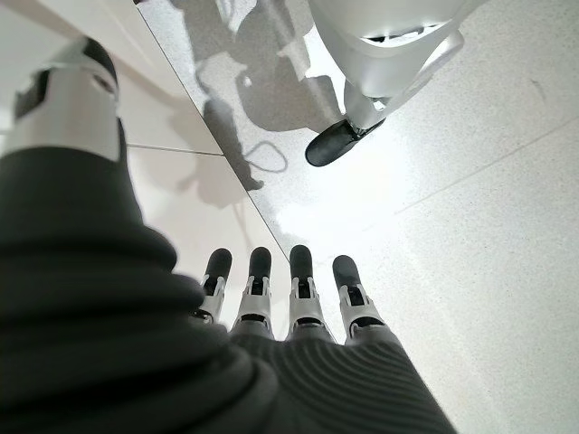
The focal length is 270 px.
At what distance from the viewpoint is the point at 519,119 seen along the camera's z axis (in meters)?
0.473

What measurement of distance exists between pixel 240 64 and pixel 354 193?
1.087ft

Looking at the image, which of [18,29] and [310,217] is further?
[310,217]

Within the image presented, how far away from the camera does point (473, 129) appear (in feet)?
1.605

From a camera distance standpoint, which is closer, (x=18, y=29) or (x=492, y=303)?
(x=18, y=29)

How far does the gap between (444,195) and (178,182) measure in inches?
19.60

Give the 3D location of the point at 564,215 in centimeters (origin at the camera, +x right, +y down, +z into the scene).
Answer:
(55.8, -0.7, 48.1)

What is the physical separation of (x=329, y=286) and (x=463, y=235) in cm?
27.9

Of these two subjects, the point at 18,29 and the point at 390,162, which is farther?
the point at 390,162

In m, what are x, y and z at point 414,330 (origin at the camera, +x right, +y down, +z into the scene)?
(0.317, 0.237, 0.565)

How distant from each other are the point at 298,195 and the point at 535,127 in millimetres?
443

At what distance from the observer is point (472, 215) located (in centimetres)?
51.2

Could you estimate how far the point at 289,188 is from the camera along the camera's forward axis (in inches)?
21.73

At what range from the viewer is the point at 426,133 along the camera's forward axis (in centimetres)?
50.3

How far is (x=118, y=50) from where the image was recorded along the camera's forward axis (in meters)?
0.293

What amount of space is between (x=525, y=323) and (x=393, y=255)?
29.4 centimetres

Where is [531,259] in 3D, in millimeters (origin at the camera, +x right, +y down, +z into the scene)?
(515, 79, 505)

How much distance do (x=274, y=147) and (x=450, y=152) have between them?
0.333m

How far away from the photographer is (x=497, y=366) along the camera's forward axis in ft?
1.785

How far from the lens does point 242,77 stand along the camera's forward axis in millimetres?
508

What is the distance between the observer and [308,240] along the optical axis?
566 mm
